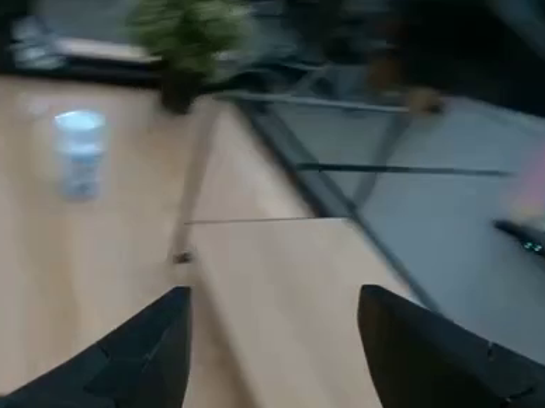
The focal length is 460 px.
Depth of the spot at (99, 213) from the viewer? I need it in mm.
459 mm

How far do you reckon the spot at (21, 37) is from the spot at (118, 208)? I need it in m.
0.360 m

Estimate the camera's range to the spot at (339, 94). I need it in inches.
137.3 in

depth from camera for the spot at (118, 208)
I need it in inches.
18.7 in

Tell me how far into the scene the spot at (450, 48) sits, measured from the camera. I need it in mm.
202 mm

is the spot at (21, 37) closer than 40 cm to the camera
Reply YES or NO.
NO

